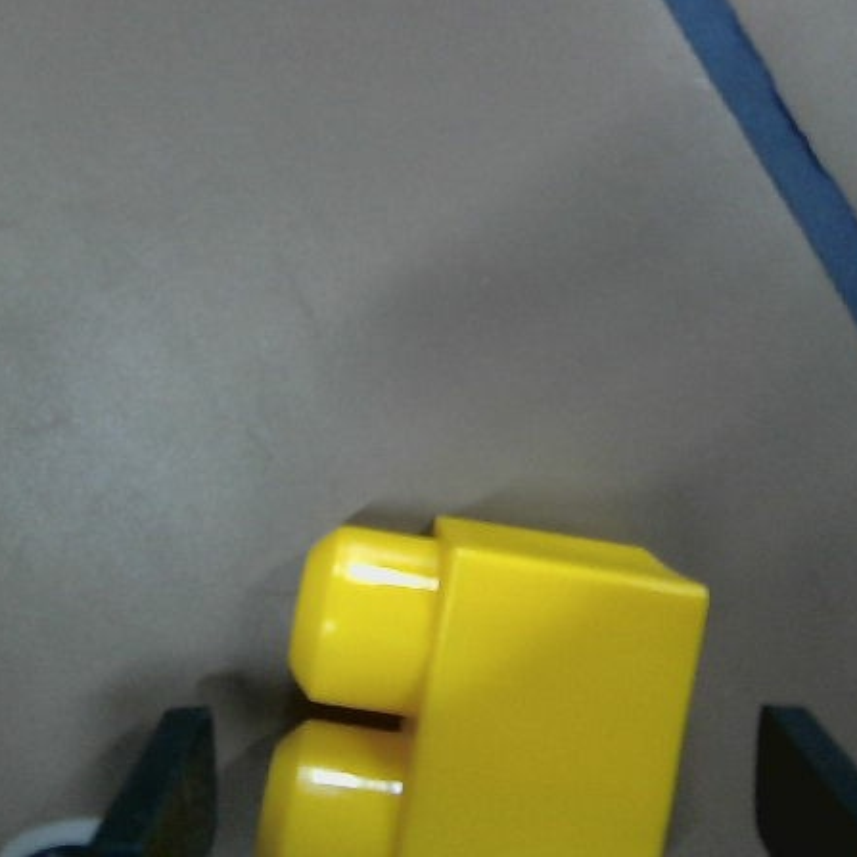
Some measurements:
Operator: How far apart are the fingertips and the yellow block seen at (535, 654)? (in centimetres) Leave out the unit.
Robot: 4.3
